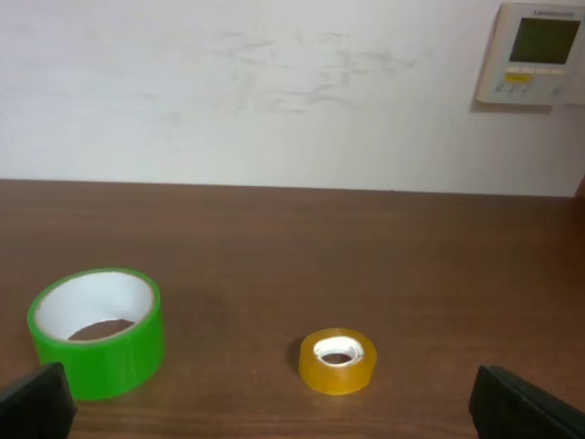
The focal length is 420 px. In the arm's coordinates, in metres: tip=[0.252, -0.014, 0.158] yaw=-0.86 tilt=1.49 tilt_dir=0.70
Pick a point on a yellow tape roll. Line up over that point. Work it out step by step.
Yellow tape roll: at (336, 363)
Spot straight below the gripper: below the picture
Offset right in the picture ≈ 0.057 m
Offset up in the picture ≈ 0.165 m
Picture right, in the arm's axes = (cos(yaw), sin(yaw)) = (cos(-0.86), sin(-0.86)) = (0.652, -0.758)
Picture up, in the arm's axes = (-sin(yaw), cos(yaw)) = (0.758, 0.652)
Move = offset right · picture right + offset up · picture up = 0.057 · (0.652, -0.758) + 0.165 · (0.758, 0.652) = (0.162, 0.064) m
Target = tip + move = (0.252, -0.014) + (0.162, 0.064) = (0.414, 0.050) m
Length of the move = √(0.162² + 0.064²) = 0.174 m
Already lined up (within 0.02 m)? 0.174 ≥ 0.02, so no
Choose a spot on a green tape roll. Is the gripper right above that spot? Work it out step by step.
Green tape roll: at (106, 295)
Spot straight below the gripper: below the picture
Offset right in the picture ≈ -0.128 m
Offset up in the picture ≈ 0.204 m
Picture right, in the arm's axes = (cos(yaw), sin(yaw)) = (cos(-0.86), sin(-0.86)) = (0.652, -0.758)
Picture up, in the arm's axes = (-sin(yaw), cos(yaw)) = (0.758, 0.652)
Move = offset right · picture right + offset up · picture up = -0.128 · (0.652, -0.758) + 0.204 · (0.758, 0.652) = (0.071, 0.230) m
Target = tip + move = (0.252, -0.014) + (0.071, 0.230) = (0.323, 0.216) m
Length of the move = √(0.071² + 0.230²) = 0.241 m
Lined up (within 0.02 m)? 0.241 ≥ 0.02, so no
